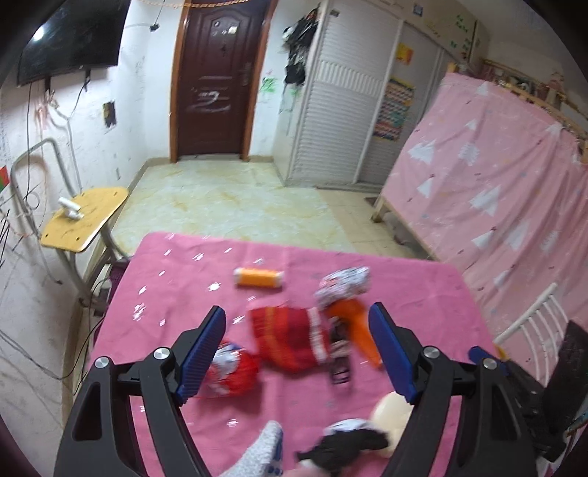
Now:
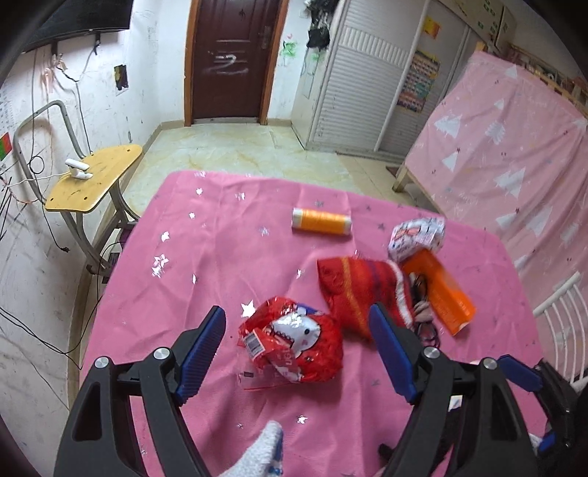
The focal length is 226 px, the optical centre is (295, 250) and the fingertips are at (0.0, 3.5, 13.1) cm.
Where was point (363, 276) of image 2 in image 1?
[282, 322]
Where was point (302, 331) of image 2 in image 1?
[225, 361]
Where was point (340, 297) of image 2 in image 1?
[261, 338]
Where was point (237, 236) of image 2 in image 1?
[194, 291]
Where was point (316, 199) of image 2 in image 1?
[259, 257]
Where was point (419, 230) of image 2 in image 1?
[336, 282]
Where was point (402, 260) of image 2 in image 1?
[326, 306]
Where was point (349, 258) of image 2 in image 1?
[275, 307]
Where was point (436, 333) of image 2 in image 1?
[349, 367]
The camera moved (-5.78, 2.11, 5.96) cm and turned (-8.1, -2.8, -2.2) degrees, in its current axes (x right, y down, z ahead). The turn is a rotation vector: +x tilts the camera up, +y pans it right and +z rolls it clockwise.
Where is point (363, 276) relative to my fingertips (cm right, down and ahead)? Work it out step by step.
Same point in image 1: (282, 322)
Lens distortion: small
Corrected for the turn = (282, 322) rotated by (8.1, 2.8, 2.2) degrees = (291, 288)
Disparity in x = 291 - 363 = -72 px
Pixels from centre = 291 - 295 = -4 px
Depth = (focal length · move right - pixels from centre · move ahead) / disparity = (226 · (-5.78) - (-4) · 5.96) / (-72) = (-1306.28 - (-23.84)) / (-72) = -1282.44 / (-72) = 17.8 cm
Right of the camera ≈ 5.6 cm
Down from the camera ≈ 2.2 cm
Offset = (right, down, depth) - fingertips = (5.6, 2.2, 17.8) - (0.0, 3.5, 13.1) = (5.6, -1.3, 4.7) cm
Between the fingers? no
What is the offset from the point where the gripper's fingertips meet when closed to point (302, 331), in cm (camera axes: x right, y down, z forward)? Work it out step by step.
Same point in image 1: (225, 361)
Lens distortion: too large to triangulate
Depth ≈ 12.4 cm
Right of the camera ≈ 0.4 cm
Down from the camera ≈ 4.7 cm
Offset = (right, down, depth) - fingertips = (0.4, 4.7, 12.4) - (0.0, 3.5, 13.1) = (0.4, 1.2, -0.7) cm
Between the fingers? yes
